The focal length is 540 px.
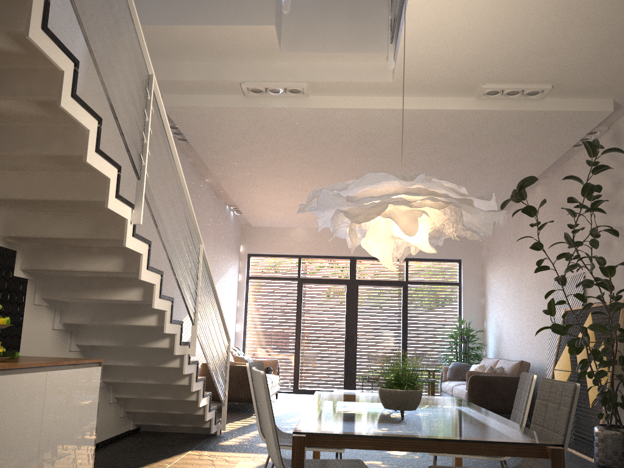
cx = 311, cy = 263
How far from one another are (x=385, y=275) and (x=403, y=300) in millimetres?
656

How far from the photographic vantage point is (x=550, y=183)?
7.70 metres

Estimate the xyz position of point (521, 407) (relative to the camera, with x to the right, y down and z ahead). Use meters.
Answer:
(1.23, 0.85, 3.16)

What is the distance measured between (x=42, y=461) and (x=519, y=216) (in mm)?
8053

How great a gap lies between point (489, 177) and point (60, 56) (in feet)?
20.3

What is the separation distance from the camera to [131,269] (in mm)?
3644

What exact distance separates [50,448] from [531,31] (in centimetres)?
448

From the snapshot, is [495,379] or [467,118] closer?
[467,118]

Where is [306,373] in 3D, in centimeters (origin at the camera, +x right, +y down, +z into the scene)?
(-11, 229, 1129)

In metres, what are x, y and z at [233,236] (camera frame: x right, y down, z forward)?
(-1.57, -0.55, 10.84)

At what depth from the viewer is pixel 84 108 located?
2732 mm

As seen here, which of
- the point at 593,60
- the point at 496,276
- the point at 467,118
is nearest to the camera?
the point at 593,60

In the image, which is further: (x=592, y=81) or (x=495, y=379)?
(x=495, y=379)

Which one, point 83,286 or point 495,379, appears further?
point 495,379

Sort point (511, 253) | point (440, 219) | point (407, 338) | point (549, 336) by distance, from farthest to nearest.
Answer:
1. point (407, 338)
2. point (511, 253)
3. point (549, 336)
4. point (440, 219)

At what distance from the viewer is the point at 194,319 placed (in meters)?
4.68

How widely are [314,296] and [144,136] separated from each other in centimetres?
832

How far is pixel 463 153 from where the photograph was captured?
21.7 feet

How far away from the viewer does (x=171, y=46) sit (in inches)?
198

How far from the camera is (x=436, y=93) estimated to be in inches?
211

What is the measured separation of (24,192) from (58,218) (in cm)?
31

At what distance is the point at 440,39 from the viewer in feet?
14.5

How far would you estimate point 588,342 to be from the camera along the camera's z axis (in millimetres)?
4931
